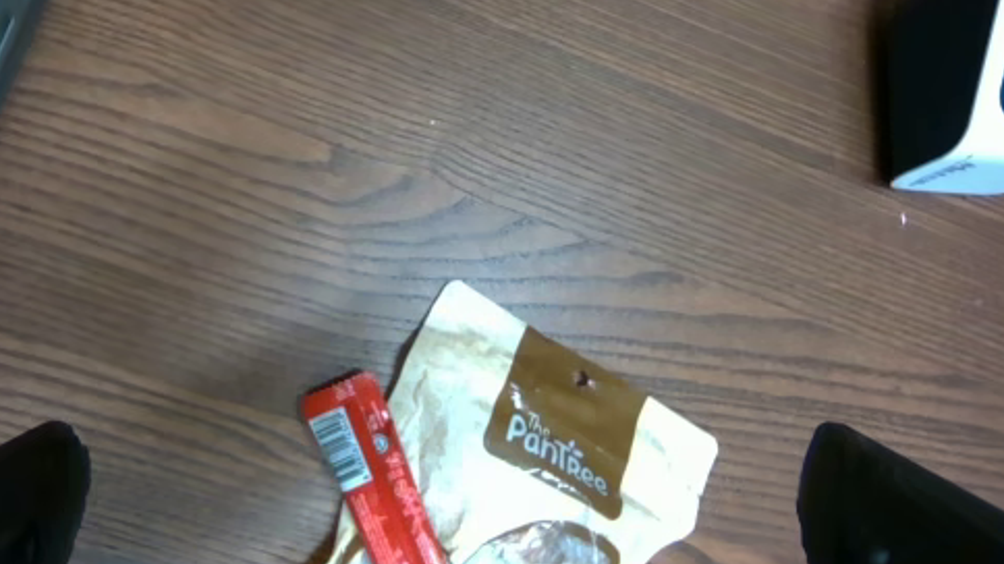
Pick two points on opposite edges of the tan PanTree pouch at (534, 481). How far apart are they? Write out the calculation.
Actual span ~ 13.9 cm
Edge pixels: (392, 395), (652, 553)
Span in pixels = sqrt((652 - 392)**2 + (553 - 395)**2) = 304 px
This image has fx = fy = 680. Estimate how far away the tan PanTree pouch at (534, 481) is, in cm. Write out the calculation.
Distance from the camera = focal length * actual span / span in pixels = 680 * 13.9 / 304 = 31.1 cm
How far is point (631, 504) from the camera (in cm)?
30.0
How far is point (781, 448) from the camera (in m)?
0.34
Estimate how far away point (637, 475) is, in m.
0.31
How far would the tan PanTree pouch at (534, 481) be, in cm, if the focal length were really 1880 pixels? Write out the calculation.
Distance from the camera = focal length * actual span / span in pixels = 1880 * 13.9 / 304 = 86.0 cm
